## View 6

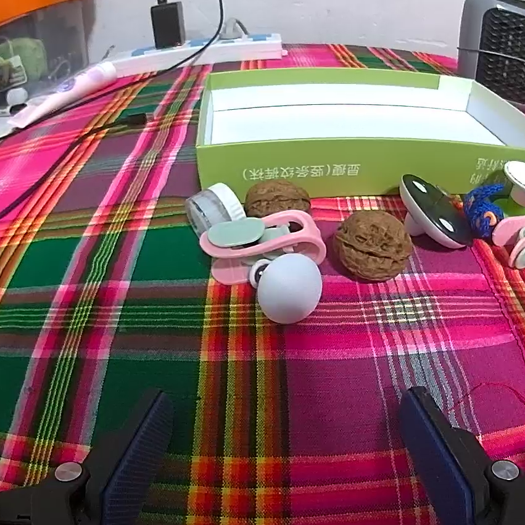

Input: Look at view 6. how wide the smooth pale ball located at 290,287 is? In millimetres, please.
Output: 24 mm.
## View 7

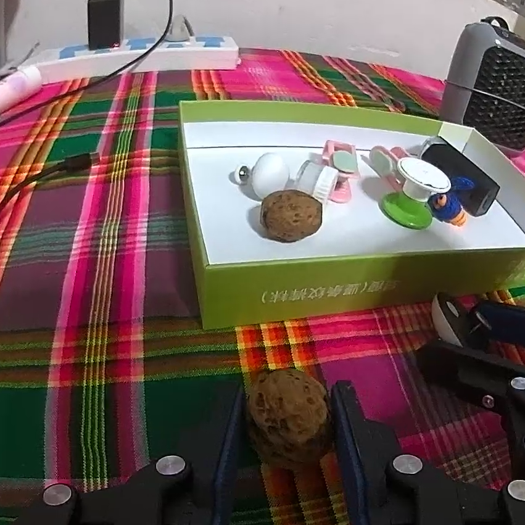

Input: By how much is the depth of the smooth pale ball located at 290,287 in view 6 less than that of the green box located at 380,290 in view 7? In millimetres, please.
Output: 26 mm.
